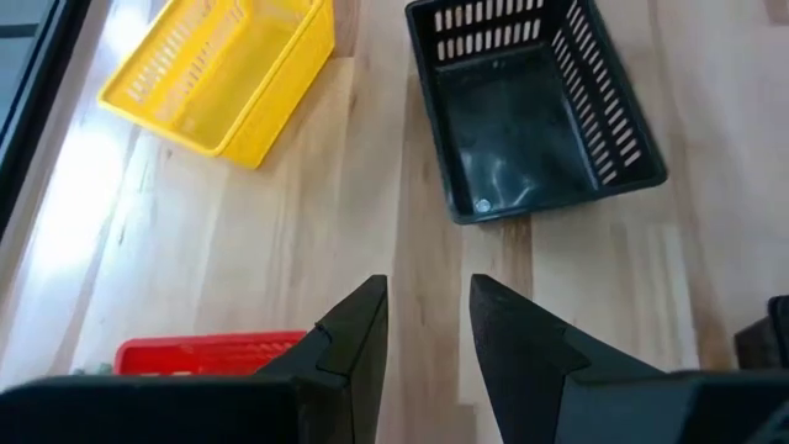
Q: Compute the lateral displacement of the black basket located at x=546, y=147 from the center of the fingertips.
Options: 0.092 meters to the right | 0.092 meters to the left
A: 0.092 meters to the right
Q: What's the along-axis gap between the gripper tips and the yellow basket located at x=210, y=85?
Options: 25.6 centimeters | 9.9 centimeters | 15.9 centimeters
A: 25.6 centimeters
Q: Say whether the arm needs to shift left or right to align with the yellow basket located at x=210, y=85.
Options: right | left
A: left
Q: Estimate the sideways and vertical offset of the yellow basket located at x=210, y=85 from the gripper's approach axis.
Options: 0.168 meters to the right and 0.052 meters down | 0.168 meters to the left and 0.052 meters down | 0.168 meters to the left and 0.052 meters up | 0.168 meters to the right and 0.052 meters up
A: 0.168 meters to the left and 0.052 meters up
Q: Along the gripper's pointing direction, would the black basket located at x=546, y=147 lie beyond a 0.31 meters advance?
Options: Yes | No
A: No
